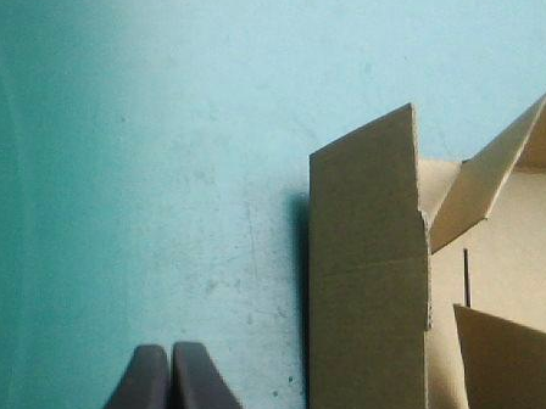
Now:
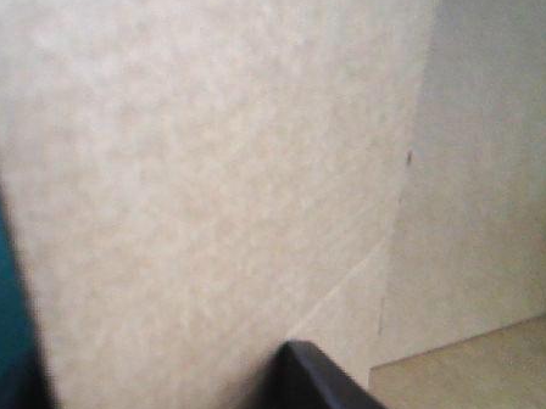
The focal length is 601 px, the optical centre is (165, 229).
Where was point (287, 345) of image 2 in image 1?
on the gripper
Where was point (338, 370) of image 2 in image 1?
on the gripper
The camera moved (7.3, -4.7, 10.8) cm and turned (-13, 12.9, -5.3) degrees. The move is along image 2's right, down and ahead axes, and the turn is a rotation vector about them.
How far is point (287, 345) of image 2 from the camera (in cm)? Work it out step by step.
In image 1: it moves with the camera, so can't triangulate
Estimated depth ~ 11.6 cm
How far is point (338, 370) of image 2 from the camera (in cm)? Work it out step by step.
In image 1: it moves with the camera, so can't triangulate
Estimated depth ~ 10.2 cm
